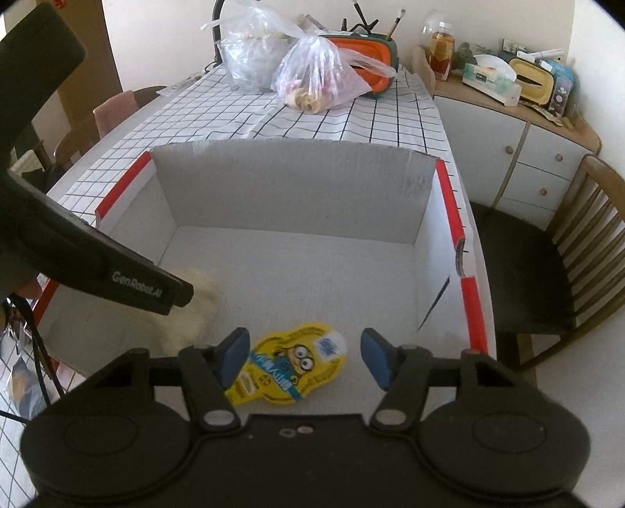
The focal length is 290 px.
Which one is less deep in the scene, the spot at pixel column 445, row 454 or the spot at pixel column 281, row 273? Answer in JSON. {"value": "spot at pixel column 445, row 454"}
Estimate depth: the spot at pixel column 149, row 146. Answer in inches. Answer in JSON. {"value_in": 18.7}
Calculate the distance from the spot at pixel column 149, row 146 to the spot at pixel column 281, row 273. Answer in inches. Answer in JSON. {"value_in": 16.6}
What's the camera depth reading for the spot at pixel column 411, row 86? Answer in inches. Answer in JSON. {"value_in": 25.1}
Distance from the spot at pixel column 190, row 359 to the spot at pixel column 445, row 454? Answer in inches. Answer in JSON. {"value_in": 2.9}
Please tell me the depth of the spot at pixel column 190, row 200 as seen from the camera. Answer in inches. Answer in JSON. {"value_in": 11.4}
